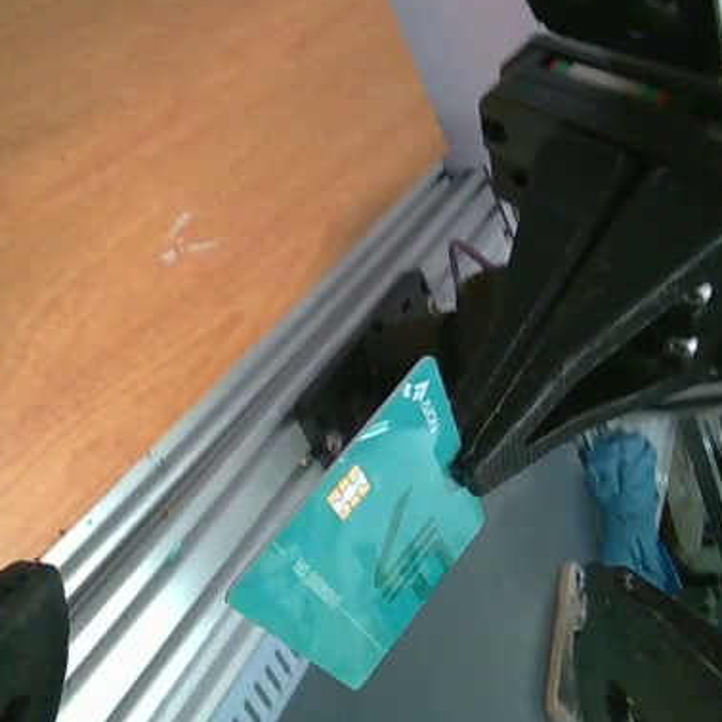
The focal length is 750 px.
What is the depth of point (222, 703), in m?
0.39
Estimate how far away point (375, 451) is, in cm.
13.4
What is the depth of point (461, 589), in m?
0.59
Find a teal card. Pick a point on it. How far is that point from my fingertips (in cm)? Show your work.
Where the fingertips would meet: pixel (319, 603), depth ≈ 9.5 cm
Teal card: pixel (373, 539), depth ≈ 14.6 cm
Forward = object depth - fingertip depth = 14.6 - 9.5 = 5.1 cm
Right of the fingertips ≈ 1.1 cm
Down from the fingertips ≈ 0.5 cm
Straight-line distance = √(forward² + right² + down²) = √(5.1² + 1.1² + 0.5²) = 5.2 cm
